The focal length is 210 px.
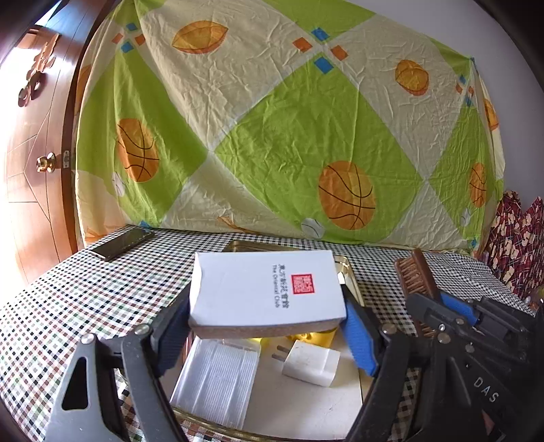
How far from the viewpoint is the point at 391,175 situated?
1.389 feet

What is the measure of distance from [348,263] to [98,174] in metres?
0.64

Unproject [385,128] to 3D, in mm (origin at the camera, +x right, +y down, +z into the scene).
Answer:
(282, -246, 387)

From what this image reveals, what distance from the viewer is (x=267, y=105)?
37.7 cm

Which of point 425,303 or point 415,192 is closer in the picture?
point 425,303

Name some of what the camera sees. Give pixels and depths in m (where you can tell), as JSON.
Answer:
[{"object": "white charger plug", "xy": [311, 362], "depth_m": 0.154}, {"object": "ribbed clear plastic case", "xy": [218, 381]}, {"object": "checked table", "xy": [68, 299]}, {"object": "white box", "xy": [262, 289], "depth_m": 0.096}]

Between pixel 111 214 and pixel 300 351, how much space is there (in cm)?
58.4

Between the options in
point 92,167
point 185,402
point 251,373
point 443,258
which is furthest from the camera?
point 443,258

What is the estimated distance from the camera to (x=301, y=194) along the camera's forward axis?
445mm

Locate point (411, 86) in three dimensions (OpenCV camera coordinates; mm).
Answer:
(387, -388, 343)

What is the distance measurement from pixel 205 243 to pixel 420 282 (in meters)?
0.41

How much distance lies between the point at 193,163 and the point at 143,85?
10.14 inches

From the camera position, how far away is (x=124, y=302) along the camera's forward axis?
0.731 ft

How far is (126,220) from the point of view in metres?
0.47

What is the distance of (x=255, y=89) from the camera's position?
36.3 centimetres

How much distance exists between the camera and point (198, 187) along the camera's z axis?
1.485 feet

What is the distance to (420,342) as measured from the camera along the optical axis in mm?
62

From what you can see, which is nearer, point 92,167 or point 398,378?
point 398,378
